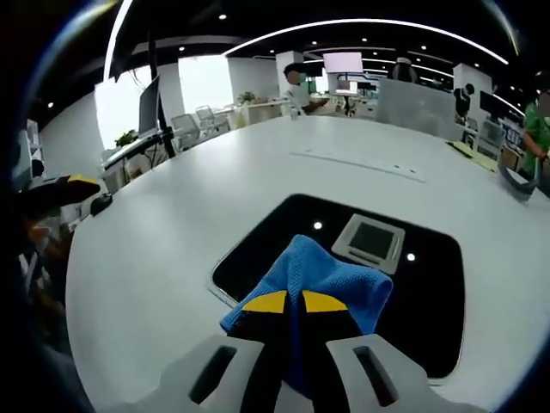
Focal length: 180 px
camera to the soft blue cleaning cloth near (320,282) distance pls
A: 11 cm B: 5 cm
A
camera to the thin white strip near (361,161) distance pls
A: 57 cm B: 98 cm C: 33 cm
C
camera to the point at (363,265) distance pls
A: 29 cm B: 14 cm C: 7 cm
B
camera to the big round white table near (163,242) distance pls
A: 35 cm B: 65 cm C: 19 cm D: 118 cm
C
